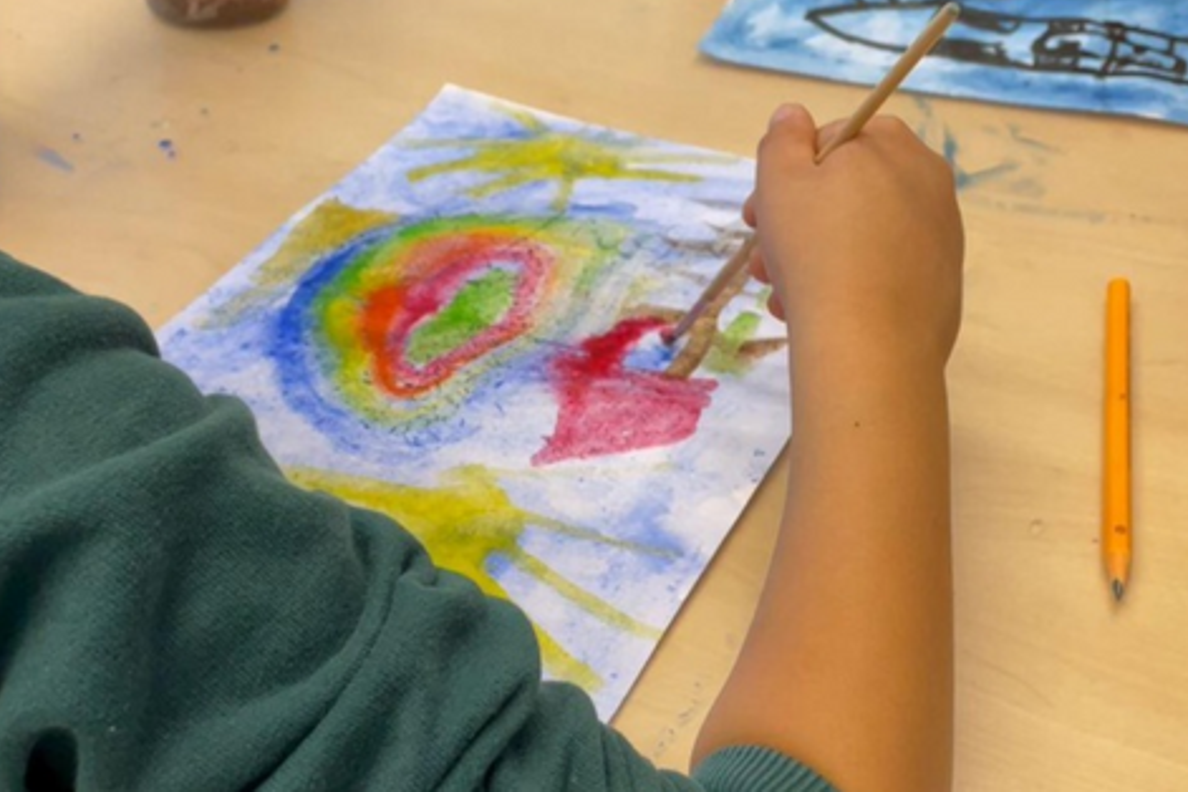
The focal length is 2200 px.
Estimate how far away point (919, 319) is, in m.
0.885
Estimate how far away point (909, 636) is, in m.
0.794
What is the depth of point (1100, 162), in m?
1.057
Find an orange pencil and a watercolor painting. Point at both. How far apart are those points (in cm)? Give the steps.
Orange pencil: at (1118, 440), depth: about 89.0 cm
Watercolor painting: at (518, 364), depth: about 96.2 cm
Difference in the image plane: about 24.7 cm
Depth difference = 96.2 - 89.0 = 7.2 cm
Distance = sqrt(difference in the image plane^2 + depth difference^2) = sqrt(24.7^2 + 7.2^2) = 25.7 cm
